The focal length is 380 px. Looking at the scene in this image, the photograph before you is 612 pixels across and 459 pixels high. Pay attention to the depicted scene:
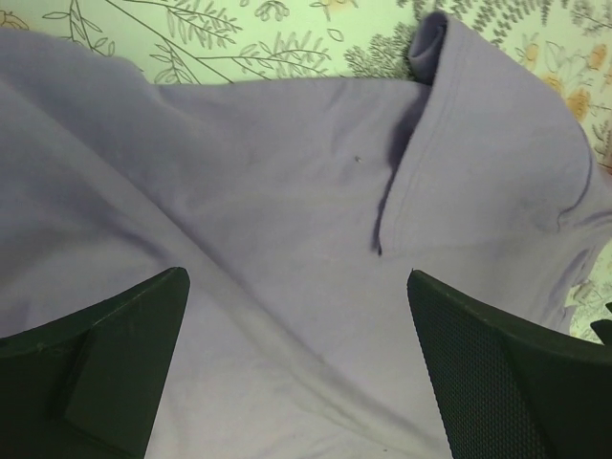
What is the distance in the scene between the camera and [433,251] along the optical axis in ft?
0.936

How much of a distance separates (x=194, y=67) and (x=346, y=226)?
0.419 ft

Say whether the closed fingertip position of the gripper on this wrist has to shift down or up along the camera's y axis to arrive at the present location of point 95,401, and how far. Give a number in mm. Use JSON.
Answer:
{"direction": "down", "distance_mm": 20}

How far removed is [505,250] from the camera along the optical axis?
32.3 centimetres

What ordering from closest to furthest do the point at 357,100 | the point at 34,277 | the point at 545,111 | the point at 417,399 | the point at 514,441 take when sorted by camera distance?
the point at 514,441, the point at 34,277, the point at 357,100, the point at 545,111, the point at 417,399

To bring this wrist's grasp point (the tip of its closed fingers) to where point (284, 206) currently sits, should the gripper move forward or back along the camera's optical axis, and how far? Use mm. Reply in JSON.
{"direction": "forward", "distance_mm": 68}

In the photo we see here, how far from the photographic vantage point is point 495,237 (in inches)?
12.25

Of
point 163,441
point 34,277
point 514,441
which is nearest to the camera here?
point 514,441

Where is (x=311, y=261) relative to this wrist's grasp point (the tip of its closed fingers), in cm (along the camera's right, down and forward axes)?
(0.9, 0.0, 9.2)

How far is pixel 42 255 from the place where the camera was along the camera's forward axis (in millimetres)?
174

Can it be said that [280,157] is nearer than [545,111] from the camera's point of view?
Yes

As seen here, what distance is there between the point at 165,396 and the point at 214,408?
3.8cm

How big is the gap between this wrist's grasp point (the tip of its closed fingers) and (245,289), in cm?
8.6

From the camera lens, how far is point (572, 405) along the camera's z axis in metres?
0.060

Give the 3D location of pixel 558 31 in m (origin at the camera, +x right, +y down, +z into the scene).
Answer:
(0.176, -0.137, 0.251)

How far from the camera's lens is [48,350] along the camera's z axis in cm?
7.0

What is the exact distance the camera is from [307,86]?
0.640 feet

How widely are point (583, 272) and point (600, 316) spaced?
0.111 m

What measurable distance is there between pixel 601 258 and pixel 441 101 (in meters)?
0.312

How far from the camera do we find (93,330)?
85mm

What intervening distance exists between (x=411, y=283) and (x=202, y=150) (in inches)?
4.61

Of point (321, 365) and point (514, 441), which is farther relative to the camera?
point (321, 365)

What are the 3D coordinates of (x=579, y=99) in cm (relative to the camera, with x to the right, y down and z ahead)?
(21.8, -10.3, 28.7)

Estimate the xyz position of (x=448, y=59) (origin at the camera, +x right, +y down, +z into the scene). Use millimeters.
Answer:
(90, -104, 224)

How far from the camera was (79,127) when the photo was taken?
161mm

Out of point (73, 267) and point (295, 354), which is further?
point (295, 354)

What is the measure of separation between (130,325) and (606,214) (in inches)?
17.61
